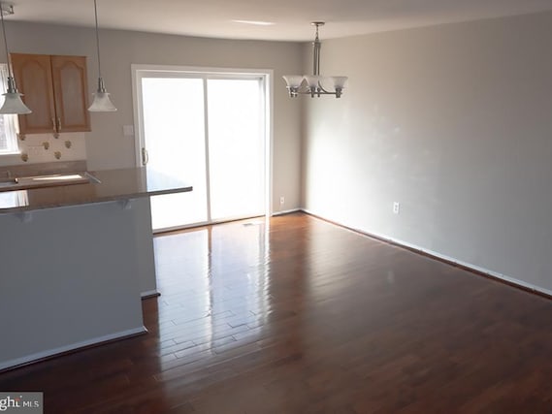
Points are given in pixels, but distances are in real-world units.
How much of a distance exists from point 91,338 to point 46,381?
439 millimetres

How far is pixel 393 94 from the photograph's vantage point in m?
5.10

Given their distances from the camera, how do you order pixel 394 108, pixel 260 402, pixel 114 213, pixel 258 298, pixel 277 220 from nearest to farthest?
1. pixel 260 402
2. pixel 114 213
3. pixel 258 298
4. pixel 394 108
5. pixel 277 220

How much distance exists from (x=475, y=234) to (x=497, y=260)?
1.02ft

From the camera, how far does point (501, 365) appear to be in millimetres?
2972

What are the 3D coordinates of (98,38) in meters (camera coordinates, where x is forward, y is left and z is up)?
(4.90, 1.81, 1.72)

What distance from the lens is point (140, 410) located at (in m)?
2.58

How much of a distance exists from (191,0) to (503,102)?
2725 mm

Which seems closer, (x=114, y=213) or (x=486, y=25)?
(x=114, y=213)

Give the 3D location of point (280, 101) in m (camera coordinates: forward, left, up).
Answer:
(6.29, -0.07, 1.40)

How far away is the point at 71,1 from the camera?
339 cm

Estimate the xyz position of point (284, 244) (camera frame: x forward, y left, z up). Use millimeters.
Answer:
(5335, -99, -425)

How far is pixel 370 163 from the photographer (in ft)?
18.2

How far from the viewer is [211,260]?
485 centimetres

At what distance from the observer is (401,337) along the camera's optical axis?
3.31 meters

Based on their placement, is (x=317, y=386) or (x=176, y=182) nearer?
(x=317, y=386)

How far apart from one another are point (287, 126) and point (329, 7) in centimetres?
299

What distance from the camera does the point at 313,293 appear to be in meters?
4.04

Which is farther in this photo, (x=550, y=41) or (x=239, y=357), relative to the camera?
(x=550, y=41)

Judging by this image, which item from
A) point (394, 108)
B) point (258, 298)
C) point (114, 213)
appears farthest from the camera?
point (394, 108)

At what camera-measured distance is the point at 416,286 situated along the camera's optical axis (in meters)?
4.20

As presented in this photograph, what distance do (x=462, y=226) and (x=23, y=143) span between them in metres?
4.37

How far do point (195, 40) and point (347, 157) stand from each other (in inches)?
89.3
